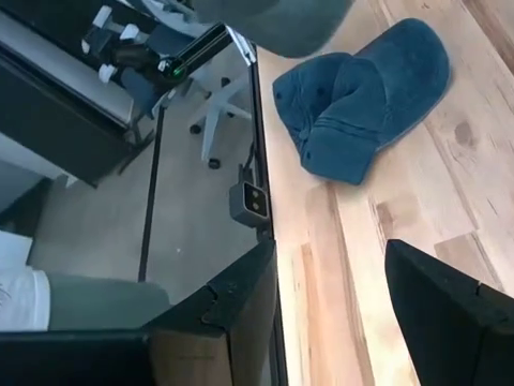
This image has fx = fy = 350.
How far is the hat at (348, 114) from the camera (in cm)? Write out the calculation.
Real span ≈ 21.5 cm
Edges: (293, 140), (450, 68)
Apparent span = √((450 - 293)² + (140 - 68)²) = 173 px
Depth = focal length · real span / apparent span = 350 · 21.5 / 173 = 43.5 cm
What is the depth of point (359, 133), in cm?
39.6
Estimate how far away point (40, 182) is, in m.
3.867
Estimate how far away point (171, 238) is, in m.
2.150
